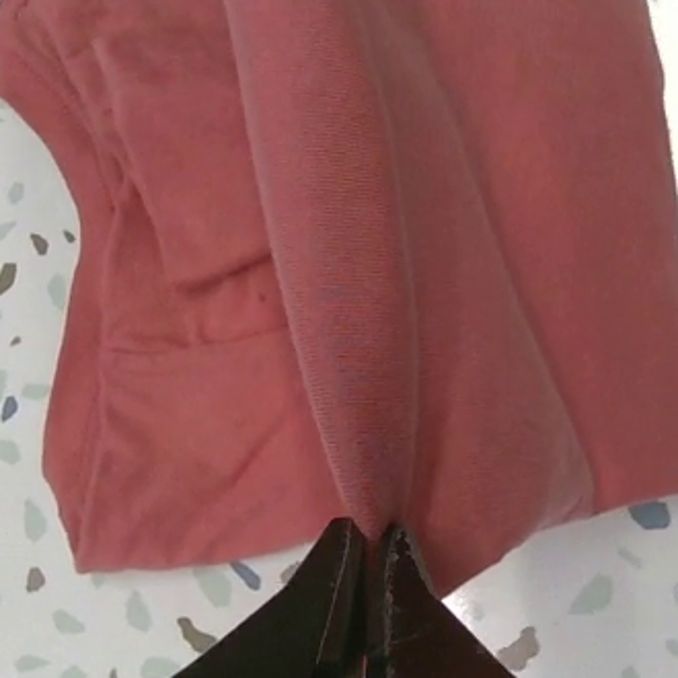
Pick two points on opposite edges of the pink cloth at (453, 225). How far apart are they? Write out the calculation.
Actual size ≈ 23.7 cm
Edge pixels: (76, 273), (675, 197)
Size in the image = √((675 − 76)² + (273 − 197)²) = 604 px
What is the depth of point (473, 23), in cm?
28.4
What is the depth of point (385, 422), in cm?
14.9
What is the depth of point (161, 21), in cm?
30.7
